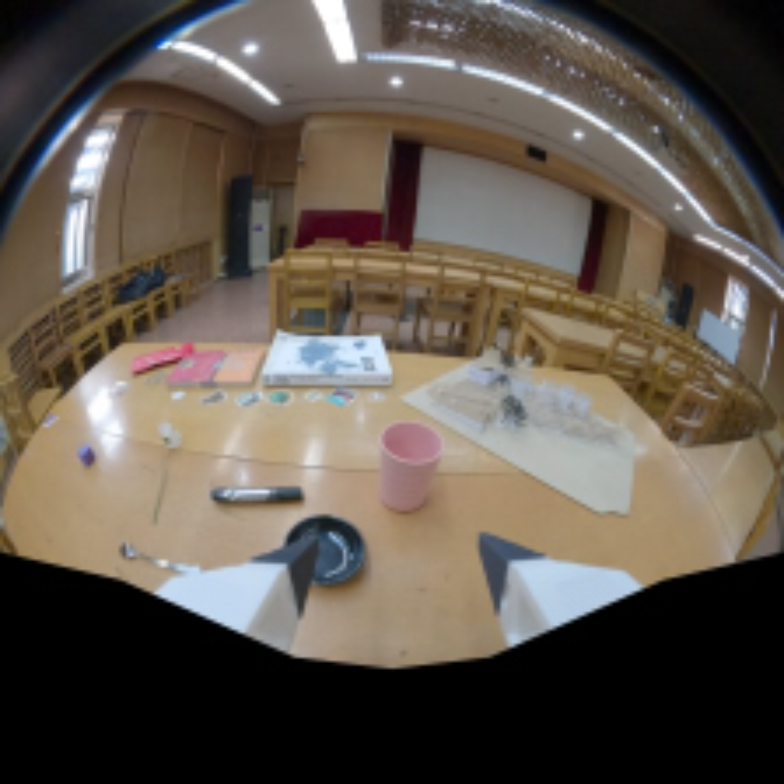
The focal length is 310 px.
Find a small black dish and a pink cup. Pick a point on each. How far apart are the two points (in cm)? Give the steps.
Small black dish: at (341, 547), depth ≈ 33.0 cm
Pink cup: at (411, 449), depth ≈ 42.2 cm
Difference across the image ≈ 13.8 cm
Depth difference = 42.2 - 33.0 = 9.2 cm
Total distance = √(difference across the image² + depth difference²) = √(13.8² + 9.2²) = 16.6 cm
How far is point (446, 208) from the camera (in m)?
5.406
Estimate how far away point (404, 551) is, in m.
0.343
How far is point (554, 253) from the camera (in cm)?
569.4
